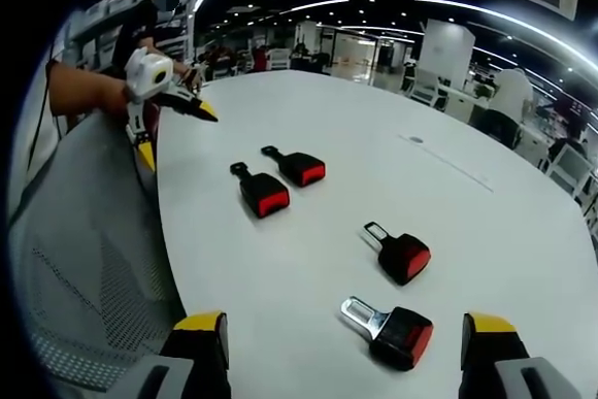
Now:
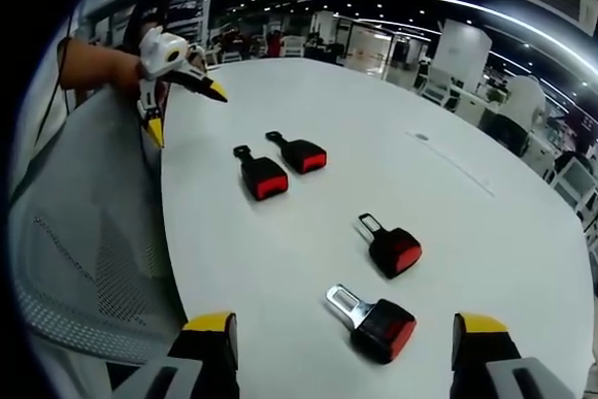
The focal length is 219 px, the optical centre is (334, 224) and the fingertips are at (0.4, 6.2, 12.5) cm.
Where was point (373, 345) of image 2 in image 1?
[393, 354]
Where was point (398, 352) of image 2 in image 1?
[418, 358]
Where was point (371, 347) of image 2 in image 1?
[391, 356]
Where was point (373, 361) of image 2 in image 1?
[394, 369]
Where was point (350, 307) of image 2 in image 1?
[365, 319]
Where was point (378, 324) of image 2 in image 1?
[397, 332]
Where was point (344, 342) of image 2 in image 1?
[363, 353]
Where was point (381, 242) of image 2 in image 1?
[390, 250]
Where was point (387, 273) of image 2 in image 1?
[398, 280]
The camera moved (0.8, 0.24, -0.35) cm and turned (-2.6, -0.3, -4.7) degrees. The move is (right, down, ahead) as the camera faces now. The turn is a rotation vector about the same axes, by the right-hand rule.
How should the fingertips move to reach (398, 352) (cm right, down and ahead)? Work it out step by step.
Same point in image 1: (418, 358)
Lens distortion: too large to triangulate
Depth ≈ 17.4 cm
Right of the camera ≈ 5.9 cm
Down from the camera ≈ 11.9 cm
From the fingertips = (right, down, depth) - fingertips = (5.9, 11.9, 17.4) - (0.4, 6.2, 12.5) = (5.5, 5.7, 4.9) cm
Between the fingers? no
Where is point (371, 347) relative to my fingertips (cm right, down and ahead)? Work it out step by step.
Same point in image 1: (391, 356)
Lens distortion: too large to triangulate
Depth ≈ 17.6 cm
Right of the camera ≈ 3.4 cm
Down from the camera ≈ 11.3 cm
From the fingertips = (right, down, depth) - fingertips = (3.4, 11.3, 17.6) - (0.4, 6.2, 12.5) = (3.0, 5.1, 5.1) cm
Between the fingers? no
